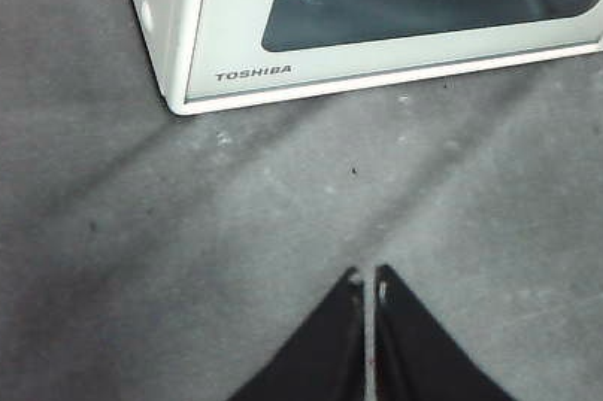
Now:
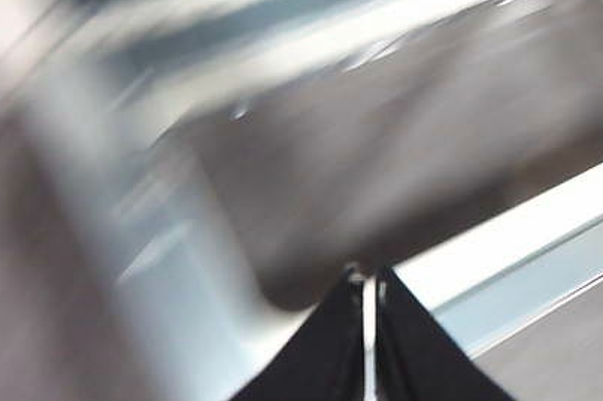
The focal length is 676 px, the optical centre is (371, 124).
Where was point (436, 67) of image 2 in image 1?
[448, 157]
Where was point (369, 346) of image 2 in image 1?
moved
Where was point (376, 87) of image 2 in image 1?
[403, 164]
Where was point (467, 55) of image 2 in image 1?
[472, 152]
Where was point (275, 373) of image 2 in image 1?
on the gripper
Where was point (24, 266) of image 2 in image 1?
[134, 249]
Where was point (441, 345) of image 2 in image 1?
on the gripper
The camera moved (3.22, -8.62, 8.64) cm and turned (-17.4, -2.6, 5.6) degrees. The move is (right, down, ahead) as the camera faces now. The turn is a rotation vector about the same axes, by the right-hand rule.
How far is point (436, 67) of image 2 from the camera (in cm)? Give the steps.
In image 1: (448, 157)
Lens distortion: small
Corrected for the turn = (448, 157) rotated by (17.4, 2.6, -5.6) degrees = (475, -62)
Parallax in y = -62 - 67 = -129 px
Pixels from centre = -62 - 124 = -186 px
Depth = (focal length × move down - pixels from centre × move ahead) / parallax = (676 × (-8.62) - (-186) × 8.64) / (-129) = (-5827.12 - (-1607.04)) / (-129) = -4220.08 / (-129) = 32.7 cm
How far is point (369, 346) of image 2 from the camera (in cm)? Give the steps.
In image 1: it moved, so can't triangulate
Depth by eye ≈ 10.4 cm
